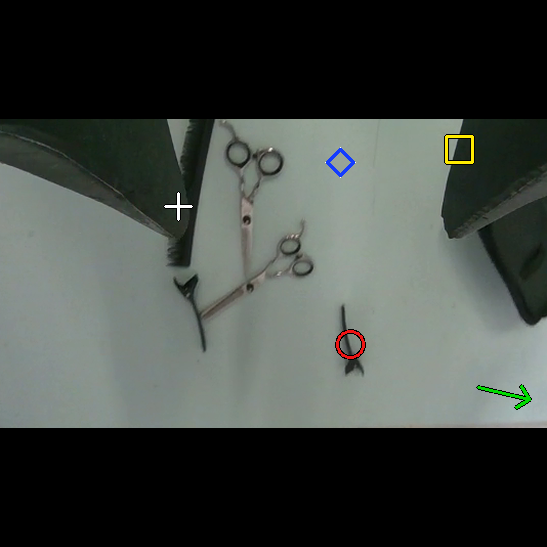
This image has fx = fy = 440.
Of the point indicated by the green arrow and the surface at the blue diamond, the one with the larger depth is the point indicated by the green arrow.
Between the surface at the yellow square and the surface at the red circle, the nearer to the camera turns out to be the surface at the yellow square.
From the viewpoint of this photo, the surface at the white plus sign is 0.145 m away.
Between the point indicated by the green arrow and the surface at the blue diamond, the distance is 0.517 m.
